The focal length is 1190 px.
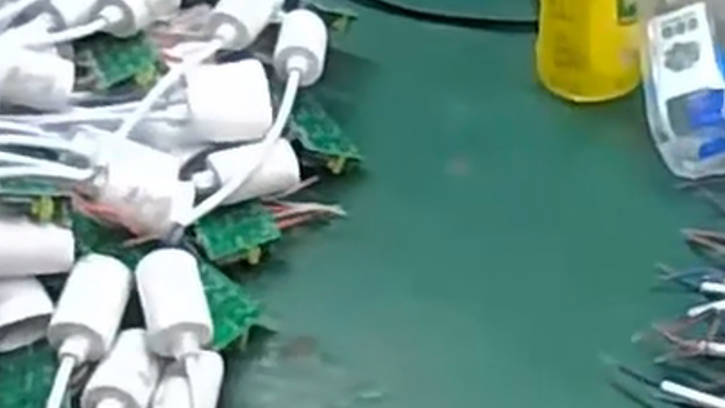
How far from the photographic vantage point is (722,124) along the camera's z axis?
603 mm

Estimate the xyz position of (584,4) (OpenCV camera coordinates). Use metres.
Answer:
(0.122, -0.110, 0.646)

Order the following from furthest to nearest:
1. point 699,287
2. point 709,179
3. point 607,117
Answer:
1. point 607,117
2. point 709,179
3. point 699,287

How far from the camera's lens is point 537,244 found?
1.979 feet

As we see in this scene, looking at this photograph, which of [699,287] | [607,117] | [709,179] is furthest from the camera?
[607,117]

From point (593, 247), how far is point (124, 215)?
0.757 feet

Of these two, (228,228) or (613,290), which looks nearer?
(613,290)

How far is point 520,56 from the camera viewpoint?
2.410ft

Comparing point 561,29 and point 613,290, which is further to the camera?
point 561,29

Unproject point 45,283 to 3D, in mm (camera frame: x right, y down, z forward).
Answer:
(-148, 38, 574)

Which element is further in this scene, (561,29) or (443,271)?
(561,29)

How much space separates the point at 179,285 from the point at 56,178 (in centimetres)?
7.7

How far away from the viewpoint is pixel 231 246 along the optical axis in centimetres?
61.8

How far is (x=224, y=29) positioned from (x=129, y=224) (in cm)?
15.2

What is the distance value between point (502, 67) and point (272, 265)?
20.6 centimetres

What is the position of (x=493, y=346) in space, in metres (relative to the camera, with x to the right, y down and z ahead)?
(0.061, 0.067, 0.554)

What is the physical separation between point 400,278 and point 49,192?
0.17 meters

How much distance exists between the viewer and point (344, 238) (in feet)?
2.07

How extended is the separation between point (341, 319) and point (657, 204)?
174mm

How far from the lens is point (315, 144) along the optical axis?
2.139ft

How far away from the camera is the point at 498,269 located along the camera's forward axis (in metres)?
0.59

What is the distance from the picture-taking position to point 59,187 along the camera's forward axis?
22.61 inches

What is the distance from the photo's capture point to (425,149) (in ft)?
2.22
